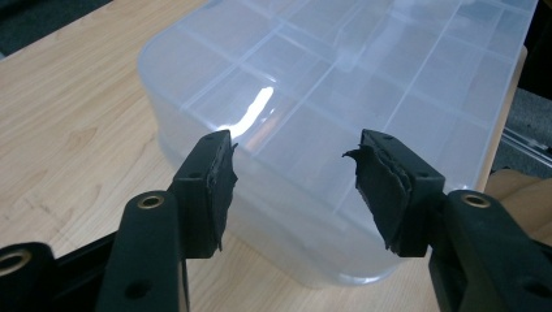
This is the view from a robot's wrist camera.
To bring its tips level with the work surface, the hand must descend 0.199 m.
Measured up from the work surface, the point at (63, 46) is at 0.000 m.
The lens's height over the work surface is 0.290 m.
